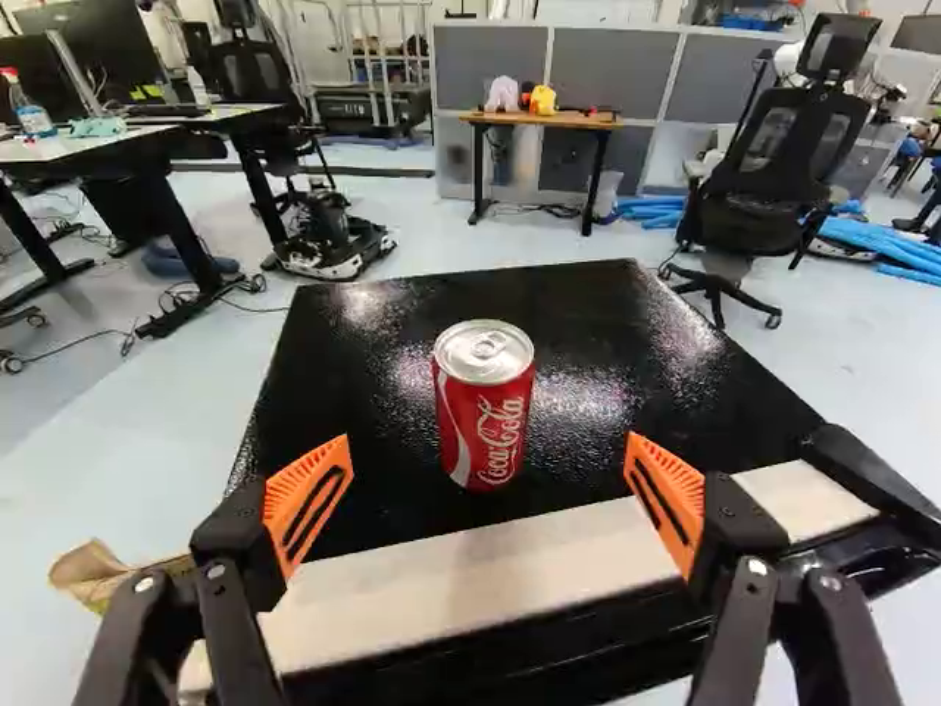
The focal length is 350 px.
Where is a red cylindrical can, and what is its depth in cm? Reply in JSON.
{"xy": [481, 364], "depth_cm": 18.3}
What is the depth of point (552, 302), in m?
0.424
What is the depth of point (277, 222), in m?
2.084
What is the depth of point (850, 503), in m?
0.234
